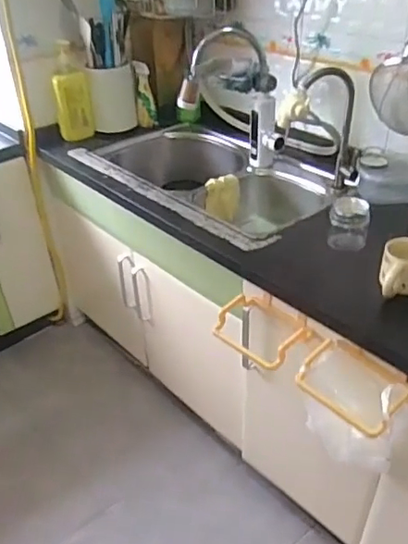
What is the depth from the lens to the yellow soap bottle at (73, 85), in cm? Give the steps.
Opposite edges: (64, 40), (79, 141)
True span across the line of sight ≈ 33.5 cm
Apparent span = √((79 − 64)² + (141 − 40)²) = 102 px
Focal length ≈ 530 px
Depth = focal length × true span ÷ apparent span = 530 × 33.5 ÷ 102 = 174.1 cm
